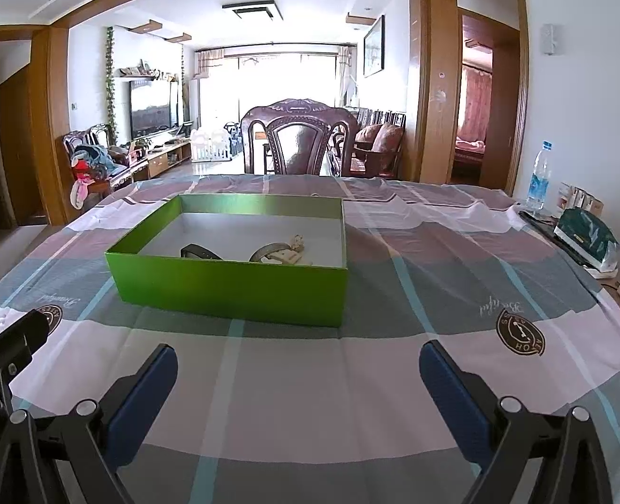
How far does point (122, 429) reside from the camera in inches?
2.32

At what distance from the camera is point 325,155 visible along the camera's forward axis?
1.093 m

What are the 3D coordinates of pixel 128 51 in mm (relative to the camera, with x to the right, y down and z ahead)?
(-2557, -2916, 2823)

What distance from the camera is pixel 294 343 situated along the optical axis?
278mm

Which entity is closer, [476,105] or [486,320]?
[486,320]

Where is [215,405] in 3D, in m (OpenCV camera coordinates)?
(-0.078, 0.126, 0.209)

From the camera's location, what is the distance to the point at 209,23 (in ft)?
11.126

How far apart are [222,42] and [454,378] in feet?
20.530

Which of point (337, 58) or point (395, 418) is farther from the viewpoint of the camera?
point (337, 58)

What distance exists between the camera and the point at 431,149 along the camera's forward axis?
6.809 ft

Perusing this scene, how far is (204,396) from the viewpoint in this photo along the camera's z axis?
0.215 metres

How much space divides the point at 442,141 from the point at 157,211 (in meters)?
2.237

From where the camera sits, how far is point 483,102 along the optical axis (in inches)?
172.09

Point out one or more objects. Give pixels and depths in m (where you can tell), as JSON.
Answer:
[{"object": "green open box", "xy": [228, 288], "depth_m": 0.283}, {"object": "carved wooden chair", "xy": [299, 141], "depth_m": 1.062}, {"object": "grey bracelet", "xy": [266, 252]}, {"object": "dark green pouch", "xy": [586, 235]}, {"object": "dark band", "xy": [201, 252]}, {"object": "water bottle", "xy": [540, 176]}]

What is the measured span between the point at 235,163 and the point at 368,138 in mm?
2207

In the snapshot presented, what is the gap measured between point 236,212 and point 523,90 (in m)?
1.257

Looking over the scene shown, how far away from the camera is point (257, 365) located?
25.1cm
